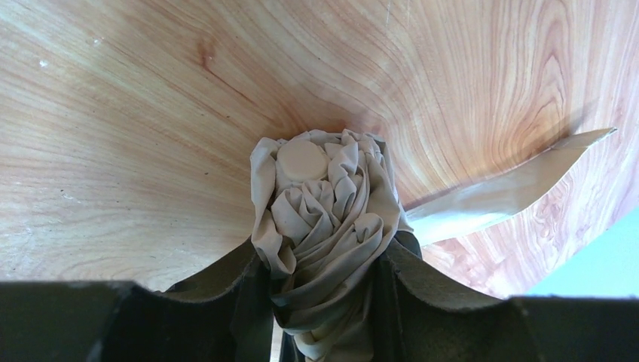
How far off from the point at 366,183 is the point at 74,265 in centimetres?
10.8

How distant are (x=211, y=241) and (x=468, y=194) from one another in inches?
6.86

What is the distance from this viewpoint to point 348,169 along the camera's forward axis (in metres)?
0.11

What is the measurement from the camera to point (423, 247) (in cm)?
25.5

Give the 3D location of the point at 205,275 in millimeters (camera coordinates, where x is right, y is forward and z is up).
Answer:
(-30, 81, -23)

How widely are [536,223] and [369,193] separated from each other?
13.19 inches

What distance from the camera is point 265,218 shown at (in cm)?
10.7

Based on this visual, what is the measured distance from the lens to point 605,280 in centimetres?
63.9

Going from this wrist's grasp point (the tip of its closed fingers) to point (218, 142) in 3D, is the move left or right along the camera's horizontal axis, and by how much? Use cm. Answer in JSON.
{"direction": "left", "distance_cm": 3.5}

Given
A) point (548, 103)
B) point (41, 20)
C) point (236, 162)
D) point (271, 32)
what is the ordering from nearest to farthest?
point (41, 20)
point (271, 32)
point (236, 162)
point (548, 103)

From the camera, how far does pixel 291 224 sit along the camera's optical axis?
4.16 inches

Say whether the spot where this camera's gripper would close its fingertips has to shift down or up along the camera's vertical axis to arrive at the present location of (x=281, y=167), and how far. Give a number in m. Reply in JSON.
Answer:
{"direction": "up", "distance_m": 0.023}

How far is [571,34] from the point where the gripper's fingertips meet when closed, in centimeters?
16.1

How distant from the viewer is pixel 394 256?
9.8 centimetres

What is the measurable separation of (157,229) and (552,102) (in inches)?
9.14

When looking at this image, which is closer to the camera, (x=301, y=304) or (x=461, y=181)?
(x=301, y=304)

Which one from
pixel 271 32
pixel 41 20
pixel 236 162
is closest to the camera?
pixel 41 20

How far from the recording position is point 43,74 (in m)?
0.08

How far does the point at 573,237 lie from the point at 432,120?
0.52 meters

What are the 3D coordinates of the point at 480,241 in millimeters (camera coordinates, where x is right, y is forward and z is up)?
(149, 311, -55)

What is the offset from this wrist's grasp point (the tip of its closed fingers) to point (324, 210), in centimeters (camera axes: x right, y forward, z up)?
(0.1, -4.3, 0.9)

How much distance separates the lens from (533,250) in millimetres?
448

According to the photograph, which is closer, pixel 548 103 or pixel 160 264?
pixel 160 264

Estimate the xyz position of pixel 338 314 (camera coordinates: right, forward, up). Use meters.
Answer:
(0.005, 0.113, -0.045)

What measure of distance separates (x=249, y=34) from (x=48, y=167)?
0.224 feet

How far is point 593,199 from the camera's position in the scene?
16.59 inches

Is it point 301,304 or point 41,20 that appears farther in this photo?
point 301,304
